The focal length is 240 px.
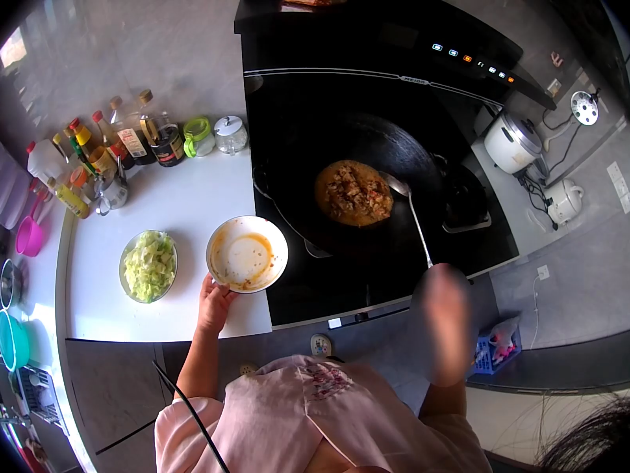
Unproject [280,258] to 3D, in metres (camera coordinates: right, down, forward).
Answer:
(-0.077, 0.049, 0.543)

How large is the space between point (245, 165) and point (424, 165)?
490 millimetres

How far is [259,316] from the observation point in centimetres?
50.7

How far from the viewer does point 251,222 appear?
56.7cm

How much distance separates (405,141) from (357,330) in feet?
3.445

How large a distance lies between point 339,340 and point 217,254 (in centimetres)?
96.8

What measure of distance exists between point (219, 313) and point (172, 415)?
0.787ft

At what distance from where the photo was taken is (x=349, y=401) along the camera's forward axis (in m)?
0.245

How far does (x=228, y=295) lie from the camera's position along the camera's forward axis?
0.506m

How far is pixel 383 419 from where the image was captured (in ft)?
0.695

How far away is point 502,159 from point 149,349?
6.166ft

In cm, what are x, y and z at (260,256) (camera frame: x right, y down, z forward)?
(-12.6, 4.7, 54.7)

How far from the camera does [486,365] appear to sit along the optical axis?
1.102 metres

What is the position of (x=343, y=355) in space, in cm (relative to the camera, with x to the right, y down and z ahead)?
(15.8, 66.6, 123.9)

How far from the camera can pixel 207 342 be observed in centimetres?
40.6

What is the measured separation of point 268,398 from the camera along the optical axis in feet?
0.814

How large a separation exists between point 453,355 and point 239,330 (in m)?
0.428

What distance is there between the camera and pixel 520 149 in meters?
0.661
